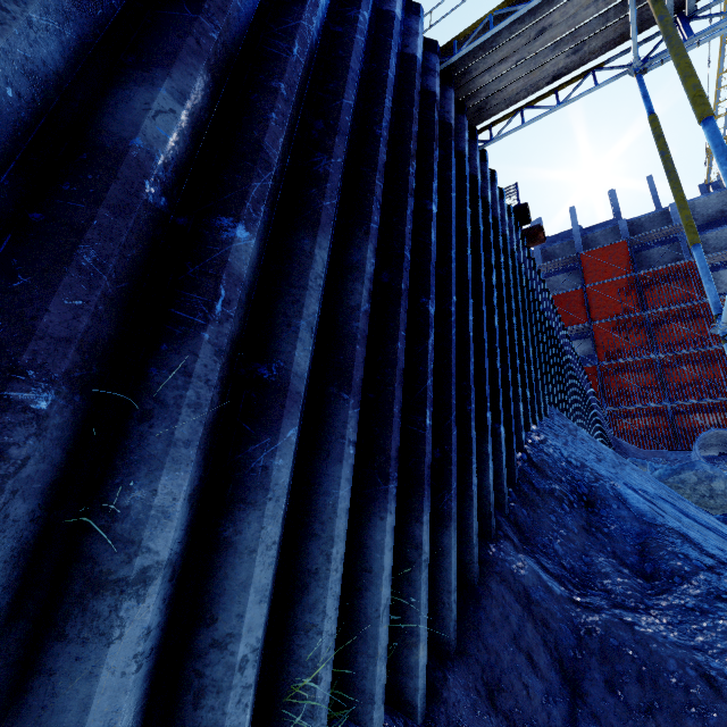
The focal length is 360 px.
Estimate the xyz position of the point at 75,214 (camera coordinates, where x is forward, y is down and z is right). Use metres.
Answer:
(1.28, -0.53, -1.02)

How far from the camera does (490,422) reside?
4.33m

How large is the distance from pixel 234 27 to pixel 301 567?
304cm

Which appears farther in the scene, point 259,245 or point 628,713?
point 628,713

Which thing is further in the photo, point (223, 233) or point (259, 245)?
point (259, 245)

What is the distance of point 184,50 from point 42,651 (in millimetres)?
2431

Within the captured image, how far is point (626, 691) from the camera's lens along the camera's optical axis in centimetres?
259

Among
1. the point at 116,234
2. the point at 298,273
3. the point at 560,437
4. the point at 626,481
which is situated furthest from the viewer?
the point at 560,437

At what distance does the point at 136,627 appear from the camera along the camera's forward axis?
1.19 m

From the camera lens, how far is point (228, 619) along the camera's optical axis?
4.85ft

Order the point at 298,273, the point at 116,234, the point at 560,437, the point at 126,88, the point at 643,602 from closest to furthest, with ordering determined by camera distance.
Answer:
the point at 116,234
the point at 126,88
the point at 298,273
the point at 643,602
the point at 560,437

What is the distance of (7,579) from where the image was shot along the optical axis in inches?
41.0

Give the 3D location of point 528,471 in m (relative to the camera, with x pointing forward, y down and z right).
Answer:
(4.98, 1.49, 2.27)

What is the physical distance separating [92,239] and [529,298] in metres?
7.98

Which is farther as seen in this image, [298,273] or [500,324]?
[500,324]

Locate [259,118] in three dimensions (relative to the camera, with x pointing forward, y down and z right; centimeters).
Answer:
(211, -142, -60)

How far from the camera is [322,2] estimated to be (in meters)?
2.88

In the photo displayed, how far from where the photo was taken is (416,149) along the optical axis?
12.8ft

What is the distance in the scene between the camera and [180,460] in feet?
4.55

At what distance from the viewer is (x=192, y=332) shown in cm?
155

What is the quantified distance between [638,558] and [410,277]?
12.9 ft

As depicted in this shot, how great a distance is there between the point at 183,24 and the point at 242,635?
2803 mm

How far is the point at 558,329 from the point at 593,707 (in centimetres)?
970
